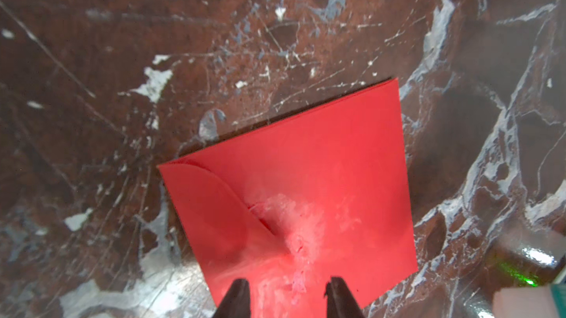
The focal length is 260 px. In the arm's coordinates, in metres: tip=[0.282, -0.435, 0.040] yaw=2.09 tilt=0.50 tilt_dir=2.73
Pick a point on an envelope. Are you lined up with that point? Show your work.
Envelope: pixel (291, 199)
Going straight down, the gripper lands at: (269, 259)
Error right in the picture ~ 0.011 m
Error up in the picture ~ 0.024 m
Picture right, in the arm's axes = (cos(yaw), sin(yaw)) = (cos(2.09), sin(2.09)) = (-0.496, 0.868)
Picture up, in the arm's axes = (-sin(yaw), cos(yaw)) = (-0.868, -0.496)
Move = error right * picture right + error up * picture up = 0.011 * (-0.496, 0.868) + 0.024 * (-0.868, -0.496) = (-0.026, -0.002) m
Goal = tip + move = (0.282, -0.435) + (-0.026, -0.002) = (0.256, -0.437) m
Distance to move = sqrt((-0.026)**2 + (-0.002)**2) = 0.026 m
Lined up (within 0.02 m)? 0.026 >= 0.02, so no
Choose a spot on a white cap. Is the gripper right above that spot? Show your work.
White cap: pixel (524, 309)
Going straight down, the gripper lands at: (269, 259)
Error right in the picture ~ 0.084 m
Error up in the picture ~ -0.010 m
Picture right, in the arm's axes = (cos(yaw), sin(yaw)) = (cos(2.09), sin(2.09)) = (-0.496, 0.868)
Picture up, in the arm's axes = (-sin(yaw), cos(yaw)) = (-0.868, -0.496)
Move = error right * picture right + error up * picture up = 0.084 * (-0.496, 0.868) + (-0.010) * (-0.868, -0.496) = (-0.033, 0.078) m
Goal = tip + move = (0.282, -0.435) + (-0.033, 0.078) = (0.249, -0.357) m
Distance to move = sqrt((-0.033)**2 + 0.078**2) = 0.085 m
Lined up (within 0.02 m)? 0.085 >= 0.02, so no
